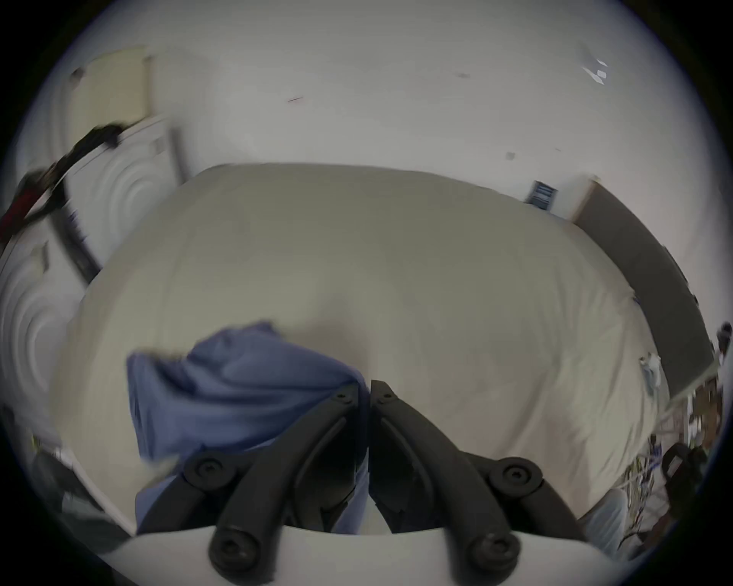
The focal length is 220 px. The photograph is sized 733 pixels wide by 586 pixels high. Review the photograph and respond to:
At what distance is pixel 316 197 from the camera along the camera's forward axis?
512 mm

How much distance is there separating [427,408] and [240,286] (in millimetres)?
323

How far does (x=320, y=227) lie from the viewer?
1.395 ft

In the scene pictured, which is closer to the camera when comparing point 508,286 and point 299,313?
point 299,313

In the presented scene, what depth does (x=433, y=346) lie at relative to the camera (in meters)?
0.283

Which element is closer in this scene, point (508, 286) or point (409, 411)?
point (409, 411)

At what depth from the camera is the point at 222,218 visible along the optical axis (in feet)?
1.390

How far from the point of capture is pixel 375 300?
32.3 centimetres

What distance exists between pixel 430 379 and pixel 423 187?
0.612 meters

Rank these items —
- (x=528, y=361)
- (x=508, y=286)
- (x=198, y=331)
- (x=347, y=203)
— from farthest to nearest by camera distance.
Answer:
(x=347, y=203) → (x=508, y=286) → (x=528, y=361) → (x=198, y=331)

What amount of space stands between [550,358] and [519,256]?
0.284 m

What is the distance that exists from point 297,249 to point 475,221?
47.8cm

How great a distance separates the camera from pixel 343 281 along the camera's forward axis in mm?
338

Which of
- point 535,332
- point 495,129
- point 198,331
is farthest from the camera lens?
point 495,129

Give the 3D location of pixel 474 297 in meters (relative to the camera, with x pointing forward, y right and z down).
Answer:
(0.350, 0.188, 0.006)

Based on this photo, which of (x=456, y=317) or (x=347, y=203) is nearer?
(x=456, y=317)

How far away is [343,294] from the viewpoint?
323 millimetres

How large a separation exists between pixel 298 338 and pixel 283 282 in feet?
0.337

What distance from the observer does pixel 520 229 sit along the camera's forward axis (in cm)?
57.3

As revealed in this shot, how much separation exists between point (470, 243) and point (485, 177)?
661 mm

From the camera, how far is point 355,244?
1.309 ft

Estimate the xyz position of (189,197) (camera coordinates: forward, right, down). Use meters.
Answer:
(0.492, -0.568, -0.308)

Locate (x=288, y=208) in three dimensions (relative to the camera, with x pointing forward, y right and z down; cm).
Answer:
(46.5, -18.5, -20.2)
